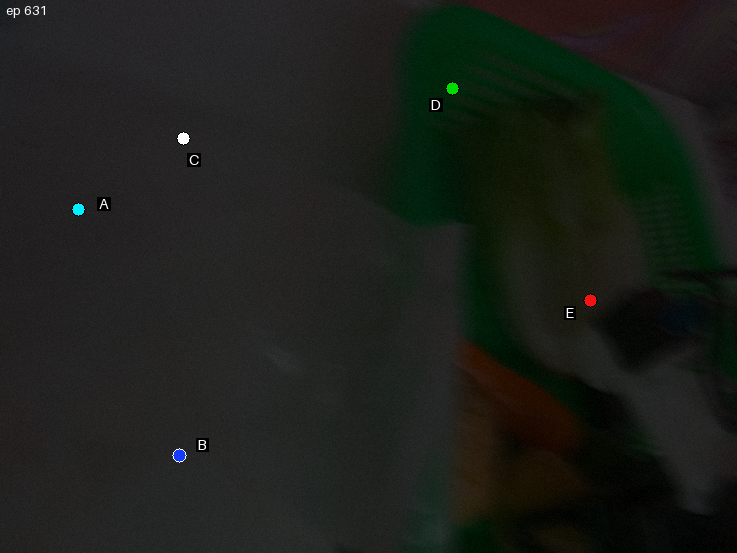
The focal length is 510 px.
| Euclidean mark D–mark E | 6.8 inches |
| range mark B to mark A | 5.4 inches |
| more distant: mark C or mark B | mark C |
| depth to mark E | 13.1 inches |
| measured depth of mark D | 15.2 inches |
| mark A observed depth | 11.1 inches |
